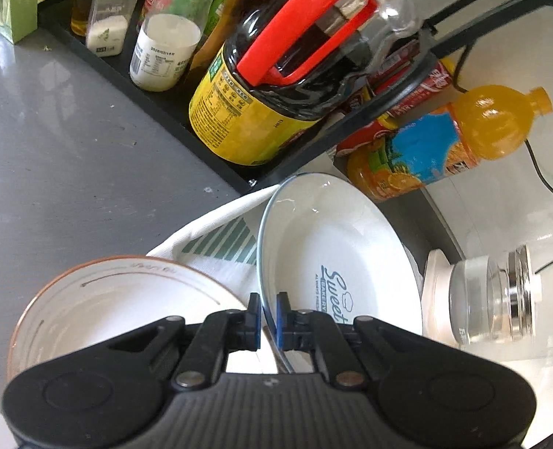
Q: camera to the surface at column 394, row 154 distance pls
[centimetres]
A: 28.2 cm.
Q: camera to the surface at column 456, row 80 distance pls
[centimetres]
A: 19.7 cm.
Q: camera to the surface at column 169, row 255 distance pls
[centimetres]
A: 18.2 cm.
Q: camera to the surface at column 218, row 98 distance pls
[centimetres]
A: 17.4 cm.
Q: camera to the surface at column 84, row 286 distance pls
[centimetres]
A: 13.7 cm.
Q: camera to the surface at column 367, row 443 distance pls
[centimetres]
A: 3.7 cm.
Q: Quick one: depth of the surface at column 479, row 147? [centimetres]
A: 21.2 cm.
